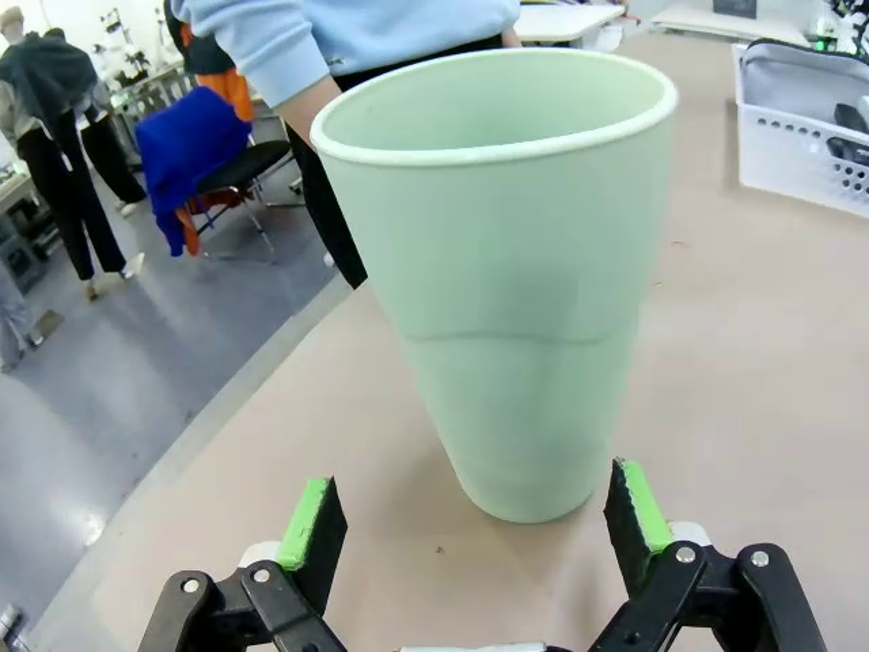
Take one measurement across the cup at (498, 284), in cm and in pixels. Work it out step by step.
Physical span ≈ 7.1 cm
Edges: (395, 327), (662, 218)
Apparent span = √((662 − 395)² + (327 − 218)²) = 288 px
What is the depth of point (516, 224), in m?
0.087
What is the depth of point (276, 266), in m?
2.002
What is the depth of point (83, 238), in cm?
205.4
